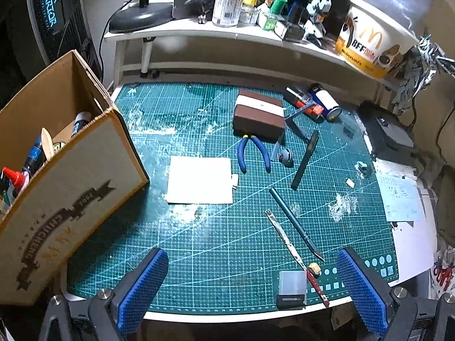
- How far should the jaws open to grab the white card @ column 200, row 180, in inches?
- 4.1 inches.
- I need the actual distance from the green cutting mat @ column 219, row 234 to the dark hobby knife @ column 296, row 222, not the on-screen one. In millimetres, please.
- 116 millimetres.
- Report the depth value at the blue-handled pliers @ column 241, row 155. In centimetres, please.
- 32.6 centimetres.
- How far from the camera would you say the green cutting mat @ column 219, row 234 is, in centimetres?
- 27.4 centimetres.
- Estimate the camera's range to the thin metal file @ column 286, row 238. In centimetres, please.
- 28.9 centimetres.
